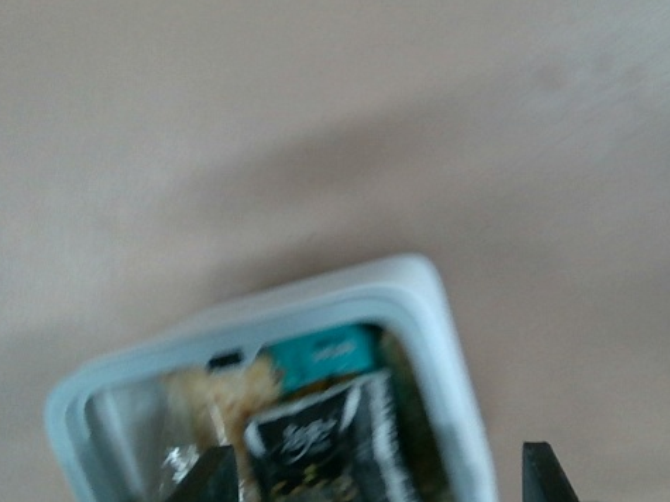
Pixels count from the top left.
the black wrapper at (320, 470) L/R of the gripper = left
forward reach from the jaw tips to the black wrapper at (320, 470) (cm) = 2.3
